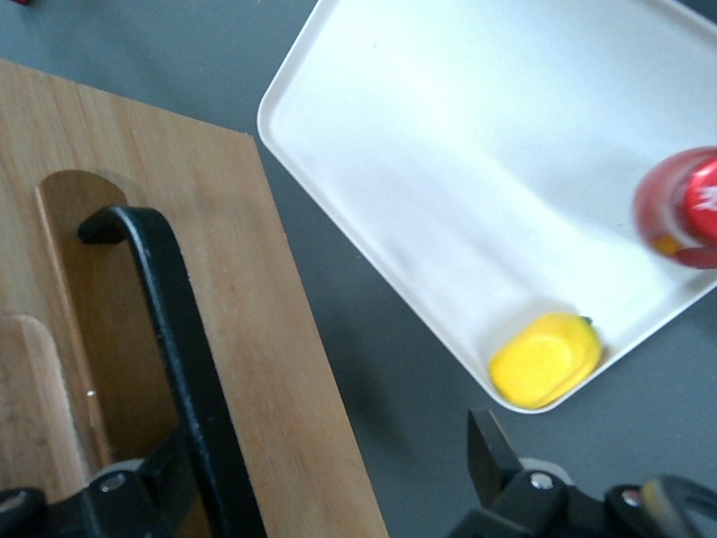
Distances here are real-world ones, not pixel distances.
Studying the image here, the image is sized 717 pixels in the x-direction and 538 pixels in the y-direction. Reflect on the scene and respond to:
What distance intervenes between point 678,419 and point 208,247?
1.032ft

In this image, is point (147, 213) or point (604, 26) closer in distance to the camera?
point (147, 213)

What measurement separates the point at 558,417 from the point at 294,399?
0.748ft

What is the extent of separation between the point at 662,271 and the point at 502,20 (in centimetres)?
21.0

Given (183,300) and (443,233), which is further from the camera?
(443,233)

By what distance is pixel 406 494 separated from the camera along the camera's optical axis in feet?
1.300

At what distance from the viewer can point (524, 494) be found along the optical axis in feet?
0.297

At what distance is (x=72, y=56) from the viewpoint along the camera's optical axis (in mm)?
603

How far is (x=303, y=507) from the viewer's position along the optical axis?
0.568ft

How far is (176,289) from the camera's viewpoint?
0.120 metres

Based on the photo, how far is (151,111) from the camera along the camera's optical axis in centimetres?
19.1

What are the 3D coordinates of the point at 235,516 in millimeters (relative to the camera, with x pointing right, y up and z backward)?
(-31, -61, -106)

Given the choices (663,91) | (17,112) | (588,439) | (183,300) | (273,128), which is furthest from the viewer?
(273,128)

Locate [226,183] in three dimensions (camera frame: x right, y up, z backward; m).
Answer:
(-0.068, 0.043, -0.213)

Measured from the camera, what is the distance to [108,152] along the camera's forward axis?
167mm

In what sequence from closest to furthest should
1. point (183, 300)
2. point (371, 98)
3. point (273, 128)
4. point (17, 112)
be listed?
point (183, 300) < point (17, 112) < point (371, 98) < point (273, 128)

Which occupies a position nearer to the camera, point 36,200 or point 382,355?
point 36,200

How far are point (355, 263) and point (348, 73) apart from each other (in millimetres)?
171

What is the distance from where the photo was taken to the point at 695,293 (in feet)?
0.901

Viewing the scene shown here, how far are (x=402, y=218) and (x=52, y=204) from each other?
0.885ft

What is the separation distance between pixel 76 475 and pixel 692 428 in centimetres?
34.2

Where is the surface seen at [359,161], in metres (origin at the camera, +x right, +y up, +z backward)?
(-0.004, 0.097, -0.388)

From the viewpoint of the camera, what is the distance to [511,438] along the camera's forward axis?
343 mm
